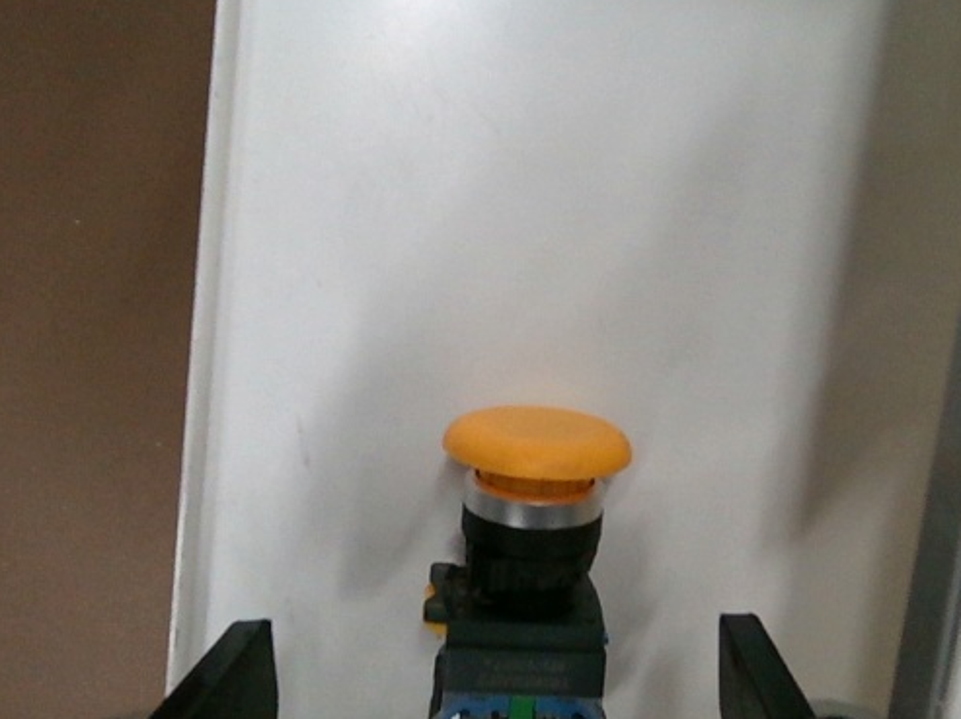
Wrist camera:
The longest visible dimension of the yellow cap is 40 millimetres.
